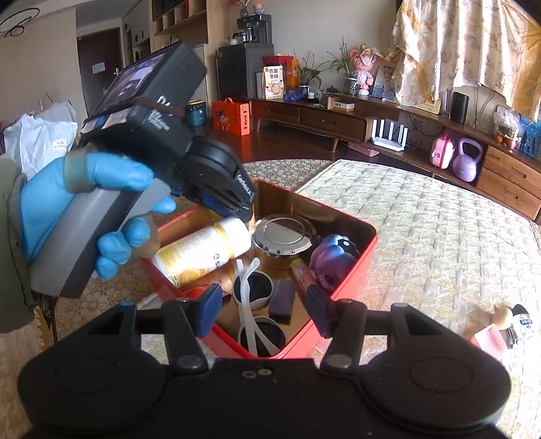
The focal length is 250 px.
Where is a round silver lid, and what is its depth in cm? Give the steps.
Location: (282, 235)
Opposite edges: (253, 232), (311, 239)
Apparent span = sqrt((311 - 253)^2 + (239 - 232)^2) = 58 px
Actual span ≈ 6.6 cm
Distance from the camera = focal length * actual span / apparent span = 250 * 6.6 / 58 = 28.4 cm
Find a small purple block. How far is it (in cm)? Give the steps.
Location: (282, 298)
Opposite edges: (271, 296), (294, 300)
Apparent span = sqrt((294 - 271)^2 + (300 - 296)^2) = 23 px
Actual span ≈ 2.2 cm
Distance from the camera = focal length * actual span / apparent span = 250 * 2.2 / 23 = 23.9 cm
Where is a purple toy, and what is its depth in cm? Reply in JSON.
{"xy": [335, 256], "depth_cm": 22.3}
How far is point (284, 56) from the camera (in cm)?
189.3
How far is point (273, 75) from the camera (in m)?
1.932
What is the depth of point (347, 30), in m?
1.432
